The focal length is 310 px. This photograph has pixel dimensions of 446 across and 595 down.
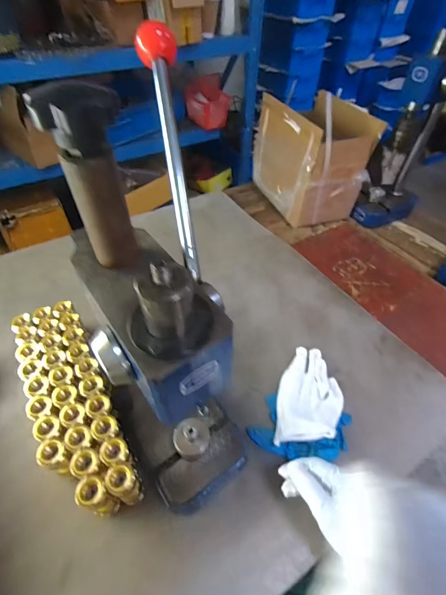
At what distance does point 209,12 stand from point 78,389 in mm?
1292

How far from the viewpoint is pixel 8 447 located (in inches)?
17.22

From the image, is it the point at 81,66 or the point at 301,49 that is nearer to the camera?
the point at 81,66

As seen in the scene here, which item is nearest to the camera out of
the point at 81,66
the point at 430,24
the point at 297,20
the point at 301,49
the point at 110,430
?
the point at 110,430

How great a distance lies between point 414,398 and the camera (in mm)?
503

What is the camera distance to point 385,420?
484mm

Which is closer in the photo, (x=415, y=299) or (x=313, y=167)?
(x=415, y=299)

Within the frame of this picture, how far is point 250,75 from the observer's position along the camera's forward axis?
4.096 ft

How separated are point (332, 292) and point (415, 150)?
0.465m

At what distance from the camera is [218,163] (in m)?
1.706

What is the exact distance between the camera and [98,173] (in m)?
0.187

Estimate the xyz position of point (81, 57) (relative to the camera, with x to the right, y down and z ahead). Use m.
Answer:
(-0.417, -0.708, 0.910)

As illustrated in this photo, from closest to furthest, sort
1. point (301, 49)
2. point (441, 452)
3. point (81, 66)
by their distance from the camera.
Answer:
point (81, 66) < point (441, 452) < point (301, 49)

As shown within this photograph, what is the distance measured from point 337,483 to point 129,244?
342 mm

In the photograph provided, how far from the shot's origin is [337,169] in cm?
72.5

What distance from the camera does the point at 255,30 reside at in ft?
3.738

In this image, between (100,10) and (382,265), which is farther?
(100,10)

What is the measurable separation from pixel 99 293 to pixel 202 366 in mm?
92

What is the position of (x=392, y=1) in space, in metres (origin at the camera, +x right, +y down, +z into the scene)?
(0.887, -1.549, 1.618)

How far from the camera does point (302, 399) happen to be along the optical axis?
1.568 feet

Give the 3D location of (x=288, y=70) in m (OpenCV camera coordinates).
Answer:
(0.329, -1.150, 1.561)

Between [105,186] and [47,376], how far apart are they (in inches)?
13.77

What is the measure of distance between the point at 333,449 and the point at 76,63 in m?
1.166
